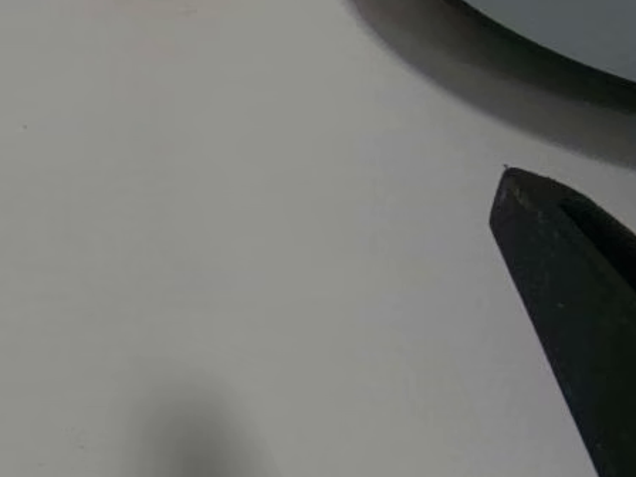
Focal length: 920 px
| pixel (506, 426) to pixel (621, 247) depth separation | 10 cm. |
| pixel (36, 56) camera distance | 28 cm. |
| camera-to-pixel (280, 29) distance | 30 cm. |
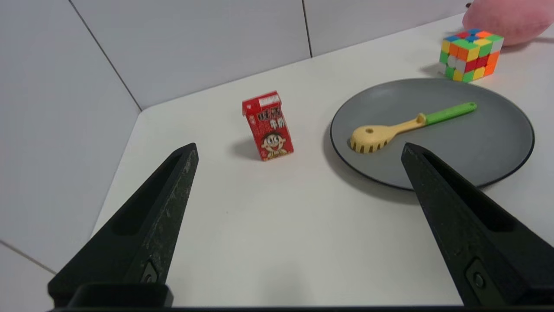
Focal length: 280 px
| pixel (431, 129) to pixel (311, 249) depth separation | 7 cm. |
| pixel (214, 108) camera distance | 55 cm. |
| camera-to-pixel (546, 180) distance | 28 cm. |
